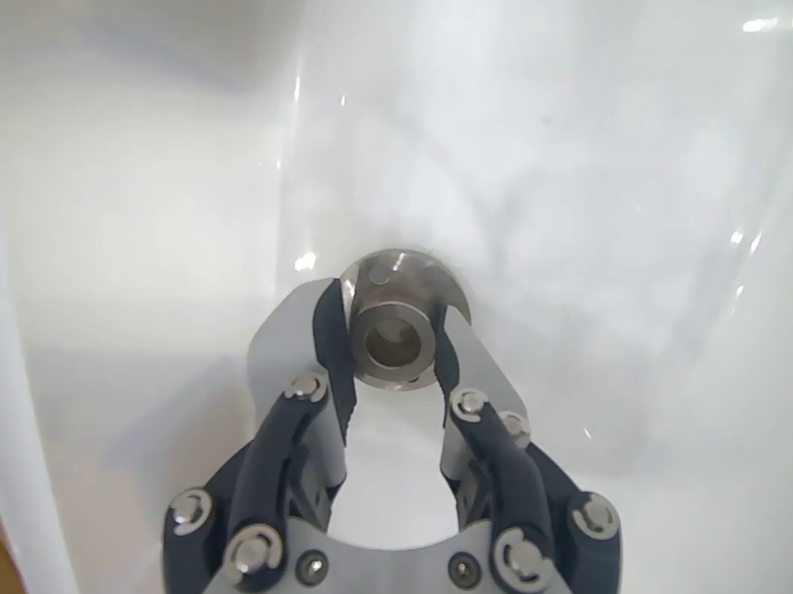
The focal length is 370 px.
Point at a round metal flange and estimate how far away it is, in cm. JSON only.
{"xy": [395, 292], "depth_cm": 12.7}
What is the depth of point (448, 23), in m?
0.11
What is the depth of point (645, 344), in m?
0.14
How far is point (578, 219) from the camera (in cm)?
12.3
